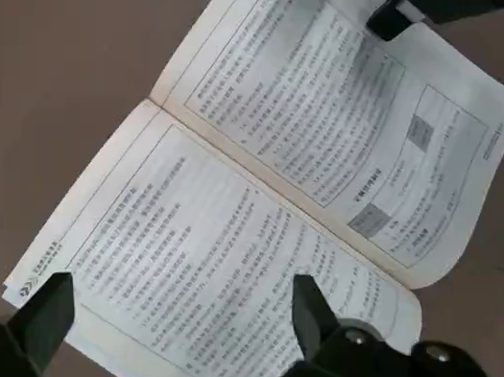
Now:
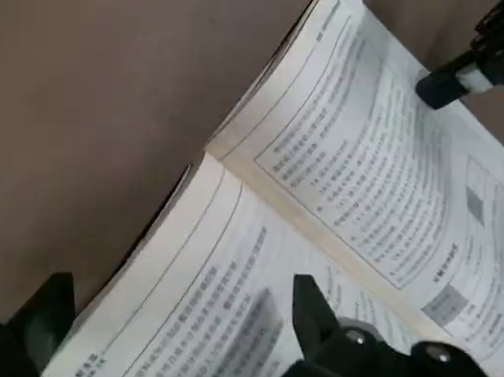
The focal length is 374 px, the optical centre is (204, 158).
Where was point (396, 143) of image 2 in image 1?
[320, 80]
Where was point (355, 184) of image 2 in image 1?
[272, 120]
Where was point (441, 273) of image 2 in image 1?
[362, 194]
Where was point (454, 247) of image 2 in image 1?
[377, 171]
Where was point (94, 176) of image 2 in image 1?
[65, 124]
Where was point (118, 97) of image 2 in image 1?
[79, 62]
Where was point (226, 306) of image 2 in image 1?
[143, 214]
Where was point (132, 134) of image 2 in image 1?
[92, 91]
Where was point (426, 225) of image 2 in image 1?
[346, 153]
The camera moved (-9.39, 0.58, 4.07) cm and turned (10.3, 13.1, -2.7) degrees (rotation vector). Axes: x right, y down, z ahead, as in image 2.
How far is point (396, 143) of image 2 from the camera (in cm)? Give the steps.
Same point in image 1: (320, 80)
Lens distortion: small
With the camera's turn undone = (320, 80) rotated by (-10.3, -13.1, 2.7) degrees = (231, 154)
Disparity in x = 231 - 396 = -165 px
Pixels from centre = 231 - 204 = 27 px
Depth = (focal length × move right - pixels from centre × move ahead) / disparity = (374 × (-9.39) - 27 × 4.07) / (-165) = (-3511.86 - 109.89) / (-165) = -3621.75 / (-165) = 21.9 cm
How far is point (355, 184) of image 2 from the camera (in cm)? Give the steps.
Same point in image 1: (272, 120)
Lens distortion: small
With the camera's turn undone = (272, 120) rotated by (-10.3, -13.1, 2.7) degrees = (186, 189)
Disparity in x = 186 - 355 = -169 px
Pixels from centre = 186 - 204 = -18 px
Depth = (focal length × move right - pixels from centre × move ahead) / disparity = (374 × (-9.39) - (-18) × 4.07) / (-169) = (-3511.86 - (-73.26)) / (-169) = -3438.6 / (-169) = 20.3 cm
